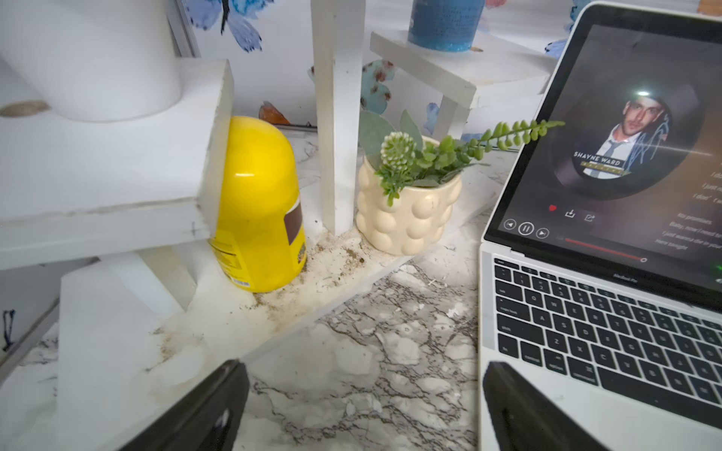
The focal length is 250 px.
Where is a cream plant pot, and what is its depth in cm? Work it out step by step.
Location: (402, 227)
Edge pixels: (357, 202), (449, 218)
Span in the image = sqrt((449 - 357)**2 + (218 - 202)**2) = 93 px
Real span ~ 8.8 cm
Depth = focal length * real span / span in the image = 250 * 8.8 / 93 = 23.7 cm
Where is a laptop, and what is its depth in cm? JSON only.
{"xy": [600, 274], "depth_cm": 26.8}
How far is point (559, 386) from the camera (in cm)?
20.1
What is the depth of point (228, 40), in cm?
40.5
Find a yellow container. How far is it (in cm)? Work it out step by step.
Location: (259, 241)
Edge pixels: (250, 291), (279, 130)
Span in the image = sqrt((279 - 250)**2 + (291 - 130)**2) = 164 px
Real span ~ 12.3 cm
Depth = focal length * real span / span in the image = 250 * 12.3 / 164 = 18.8 cm
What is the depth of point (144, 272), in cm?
16.6
